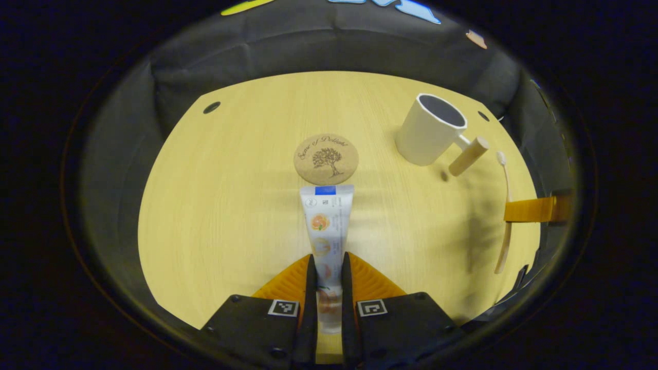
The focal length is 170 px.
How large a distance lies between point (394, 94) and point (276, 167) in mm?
401

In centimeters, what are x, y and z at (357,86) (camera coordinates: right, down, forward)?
(8.2, -33.8, 39.2)

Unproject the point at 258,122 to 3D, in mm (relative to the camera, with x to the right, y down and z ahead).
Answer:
(-164, -172, 329)

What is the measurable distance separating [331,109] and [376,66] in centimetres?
33.4

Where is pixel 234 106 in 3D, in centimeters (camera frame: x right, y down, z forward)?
(-28.5, -27.5, 37.3)

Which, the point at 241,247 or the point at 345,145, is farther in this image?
the point at 345,145

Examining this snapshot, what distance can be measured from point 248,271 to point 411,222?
10.60 inches

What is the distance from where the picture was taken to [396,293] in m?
0.070

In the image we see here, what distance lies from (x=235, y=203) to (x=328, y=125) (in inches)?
9.78

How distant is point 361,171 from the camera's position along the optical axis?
0.269 meters

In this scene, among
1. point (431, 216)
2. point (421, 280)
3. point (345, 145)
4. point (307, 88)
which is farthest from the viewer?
point (307, 88)

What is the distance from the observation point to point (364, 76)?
16.50 inches

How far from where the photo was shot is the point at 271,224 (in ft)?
0.757

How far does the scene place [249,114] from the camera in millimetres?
346

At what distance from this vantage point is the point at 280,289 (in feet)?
0.254

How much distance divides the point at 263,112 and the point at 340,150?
0.764ft

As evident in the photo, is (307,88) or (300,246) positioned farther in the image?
(307,88)

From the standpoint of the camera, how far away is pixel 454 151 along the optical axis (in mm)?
288

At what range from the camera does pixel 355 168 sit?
271 millimetres

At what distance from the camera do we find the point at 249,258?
0.674 ft

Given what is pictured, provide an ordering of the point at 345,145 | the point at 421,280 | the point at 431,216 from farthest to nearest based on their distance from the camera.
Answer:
the point at 345,145, the point at 431,216, the point at 421,280

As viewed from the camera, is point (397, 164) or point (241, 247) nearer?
point (241, 247)

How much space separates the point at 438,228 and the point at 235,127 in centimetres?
49.0
